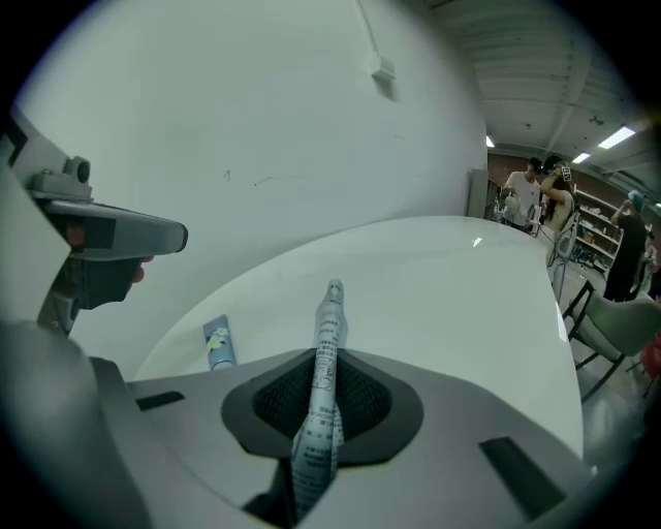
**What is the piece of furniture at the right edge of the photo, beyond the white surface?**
It is a chair with a pale seat and dark legs.

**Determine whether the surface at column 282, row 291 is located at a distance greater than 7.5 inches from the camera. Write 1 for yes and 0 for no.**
1

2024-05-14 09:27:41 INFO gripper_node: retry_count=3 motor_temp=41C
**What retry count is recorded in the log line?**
The recorded retry count is 3.

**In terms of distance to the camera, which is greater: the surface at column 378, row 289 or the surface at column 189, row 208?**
The surface at column 189, row 208.

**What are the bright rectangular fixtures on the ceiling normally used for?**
Lighting the room

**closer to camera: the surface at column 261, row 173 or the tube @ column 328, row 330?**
The tube @ column 328, row 330.

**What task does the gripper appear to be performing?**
Picking up or placing a tube

